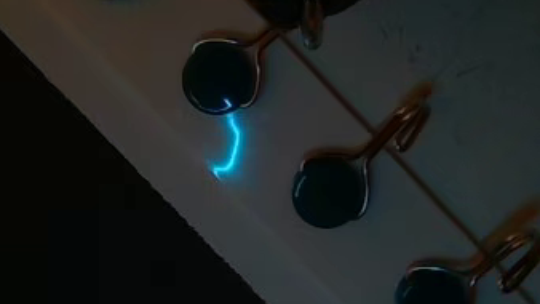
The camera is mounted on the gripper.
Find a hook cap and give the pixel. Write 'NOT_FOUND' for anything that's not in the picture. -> (x=218, y=76)
